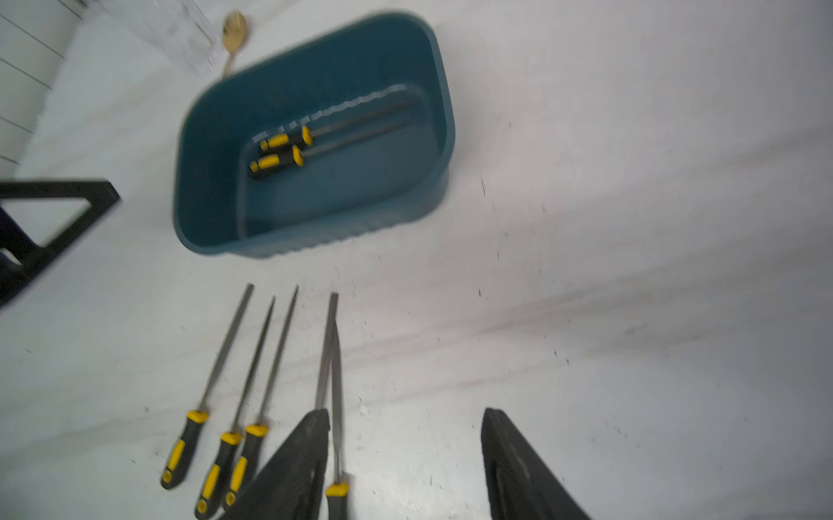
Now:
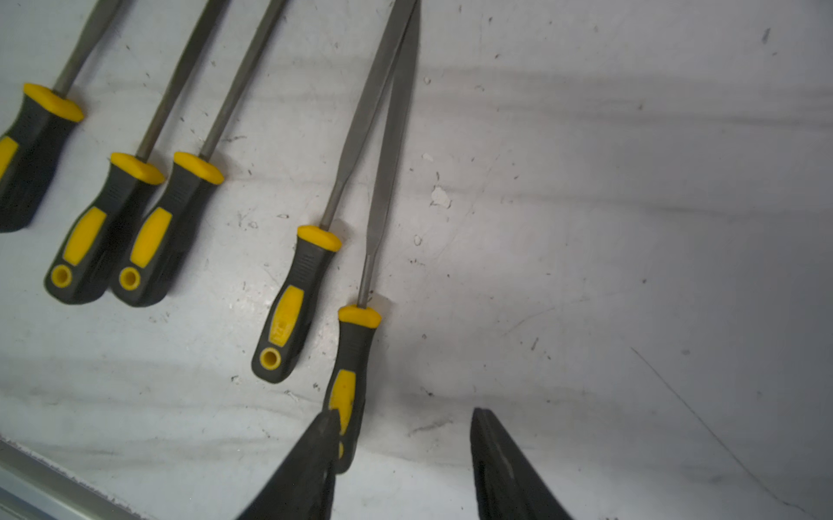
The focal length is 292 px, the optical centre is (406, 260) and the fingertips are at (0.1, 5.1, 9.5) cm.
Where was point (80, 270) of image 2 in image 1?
[209, 501]
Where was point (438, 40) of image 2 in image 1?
[346, 337]
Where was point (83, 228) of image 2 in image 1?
[210, 477]
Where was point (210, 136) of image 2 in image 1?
[260, 410]
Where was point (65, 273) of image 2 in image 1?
[203, 504]
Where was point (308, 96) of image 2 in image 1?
[299, 378]
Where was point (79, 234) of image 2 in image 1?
[209, 481]
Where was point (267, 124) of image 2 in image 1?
[283, 396]
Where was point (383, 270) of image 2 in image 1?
[345, 457]
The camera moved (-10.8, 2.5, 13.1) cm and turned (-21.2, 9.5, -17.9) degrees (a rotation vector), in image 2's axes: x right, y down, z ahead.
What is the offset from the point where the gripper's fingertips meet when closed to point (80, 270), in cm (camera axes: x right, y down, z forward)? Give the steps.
Match in image 1: (209, 501)
Lens distortion: small
Without the rotation = (209, 501) rotated by (21.2, -9.5, 17.9) degrees = (125, 307)
Shift in x = 125 - 80 = 45 px
Pixels from centre = 125 - 406 = -281 px
Depth = (focal length * move right - pixels from centre * move ahead) / shift = (292 * (-10.8) - (-281) * 13.1) / 45 = (-3153.6 - (-3681.1)) / 45 = 527.5 / 45 = 11.7 cm
Right of the camera = (x - centre x) * depth / focal length = (80 - 406) * 11.7 / 292 = -13.1 cm
Down from the camera = (y - centre y) * depth / focal length = (270 - 260) * 11.7 / 292 = 0.4 cm
Offset = (right, down, depth) - fingertips = (-13.1, 0.4, 11.7) - (0.1, 5.1, 9.5) = (-13.2, -4.7, 2.2) cm
Would the fingertips close on that exact spot? no
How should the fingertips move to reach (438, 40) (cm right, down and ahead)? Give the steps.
Match in image 1: (346, 337)
Lens distortion: small, but non-square pixels can throw off triangulation
Depth by eye ~ 11.5 cm
Right of the camera ~ 1.3 cm
Down from the camera ~ -8.1 cm
Offset = (right, down, depth) - fingertips = (1.3, -8.1, 11.5) - (0.1, 5.1, 9.5) = (1.2, -13.2, 2.0) cm
Would the fingertips close on that exact spot? no
